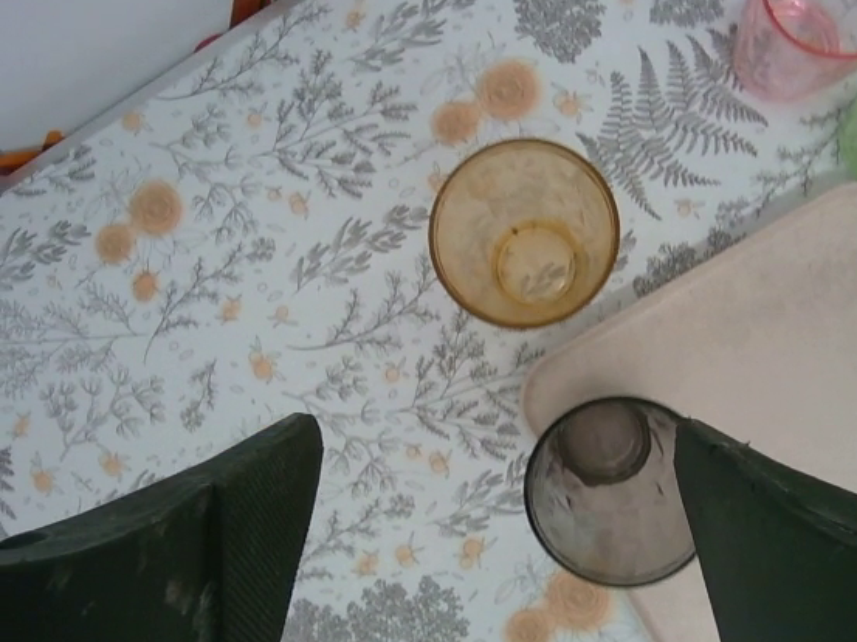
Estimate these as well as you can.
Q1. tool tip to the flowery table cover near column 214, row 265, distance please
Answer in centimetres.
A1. 35.1

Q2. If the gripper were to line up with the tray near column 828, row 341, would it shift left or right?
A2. right

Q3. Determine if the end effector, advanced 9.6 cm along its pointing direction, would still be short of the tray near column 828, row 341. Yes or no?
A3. yes

